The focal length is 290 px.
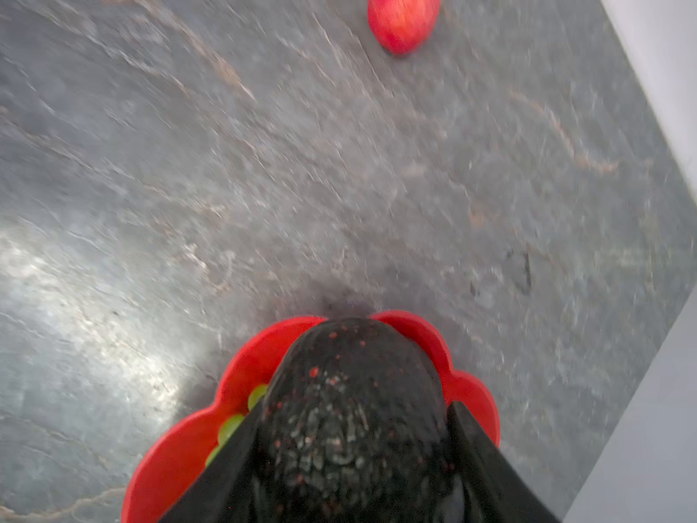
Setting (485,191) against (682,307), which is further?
(682,307)

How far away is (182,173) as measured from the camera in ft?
0.674

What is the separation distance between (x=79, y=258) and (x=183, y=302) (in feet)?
0.213

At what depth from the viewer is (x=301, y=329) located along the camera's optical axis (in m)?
0.188

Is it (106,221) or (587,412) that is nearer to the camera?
(106,221)

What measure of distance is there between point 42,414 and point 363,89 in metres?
0.305

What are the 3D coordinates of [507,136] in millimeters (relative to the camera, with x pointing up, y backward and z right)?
(120, -292, 162)

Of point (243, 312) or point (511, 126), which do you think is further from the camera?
point (511, 126)

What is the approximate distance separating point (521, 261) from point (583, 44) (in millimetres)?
253

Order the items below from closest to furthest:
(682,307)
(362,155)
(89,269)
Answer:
(89,269)
(362,155)
(682,307)

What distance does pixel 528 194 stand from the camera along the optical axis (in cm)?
30.2

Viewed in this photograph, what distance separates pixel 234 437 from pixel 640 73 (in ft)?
1.854

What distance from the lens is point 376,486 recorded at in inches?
2.73

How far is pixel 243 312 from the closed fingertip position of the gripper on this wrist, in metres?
0.147

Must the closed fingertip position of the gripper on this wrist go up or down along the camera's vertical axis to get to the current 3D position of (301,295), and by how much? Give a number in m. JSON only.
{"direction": "up", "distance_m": 0.023}

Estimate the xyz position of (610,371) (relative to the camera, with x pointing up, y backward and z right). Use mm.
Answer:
(-122, -345, 311)

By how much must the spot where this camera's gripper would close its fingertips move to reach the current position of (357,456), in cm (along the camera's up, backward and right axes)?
(0.4, 2.5, 0.1)

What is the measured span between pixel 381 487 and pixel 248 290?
0.569ft

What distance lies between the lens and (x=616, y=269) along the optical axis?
1.138 feet

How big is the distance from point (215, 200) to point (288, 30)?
13.7 cm

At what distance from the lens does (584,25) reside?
1.068ft

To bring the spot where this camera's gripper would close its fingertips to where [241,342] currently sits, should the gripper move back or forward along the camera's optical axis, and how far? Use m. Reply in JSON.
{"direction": "forward", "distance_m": 0.123}

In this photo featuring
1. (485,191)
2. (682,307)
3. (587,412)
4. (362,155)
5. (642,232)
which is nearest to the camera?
(362,155)

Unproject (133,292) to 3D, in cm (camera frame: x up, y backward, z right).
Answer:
(-1.9, -19.8, -14.2)

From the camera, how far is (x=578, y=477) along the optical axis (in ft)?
1.086

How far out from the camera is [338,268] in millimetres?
240

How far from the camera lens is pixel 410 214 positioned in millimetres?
259
